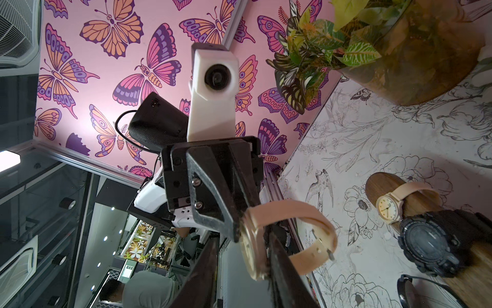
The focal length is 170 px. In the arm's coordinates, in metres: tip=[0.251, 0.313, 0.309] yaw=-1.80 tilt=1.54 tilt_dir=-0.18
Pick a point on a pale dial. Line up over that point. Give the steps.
Pale dial: at (386, 209)
Going straight down, the gripper lands at: (245, 250)
Error right in the image ~ 0.015 m
Error up in the image ~ 0.109 m
Image right, in the arm's axes = (cos(yaw), sin(yaw)) = (cos(-1.80), sin(-1.80)) = (-0.227, -0.974)
Image up, in the arm's axes = (-sin(yaw), cos(yaw)) = (0.974, -0.227)
Move = error right * image right + error up * image up = 0.015 * (-0.227, -0.974) + 0.109 * (0.974, -0.227) = (0.103, -0.039) m
Target = tip + move = (0.251, 0.313) + (0.103, -0.039) = (0.354, 0.274) m
Distance to move = sqrt(0.103**2 + (-0.039)**2) = 0.110 m
Lined up before the move (within 0.02 m)? 0.110 >= 0.02, so no
